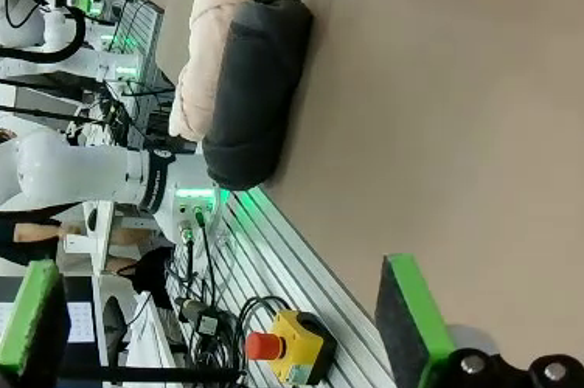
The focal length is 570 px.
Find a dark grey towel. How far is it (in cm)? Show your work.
Pixel: (269, 30)
Endpoints: (218, 82), (291, 98)
Apparent size = √((291 − 218)² + (98 − 82)²) = 75 px
Real size ≈ 7.6 cm
Depth = focal length × real size / apparent size = 570 × 7.6 / 75 = 57.8 cm
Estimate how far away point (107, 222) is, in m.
2.340
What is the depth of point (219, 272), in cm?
104.7
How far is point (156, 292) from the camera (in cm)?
147.1
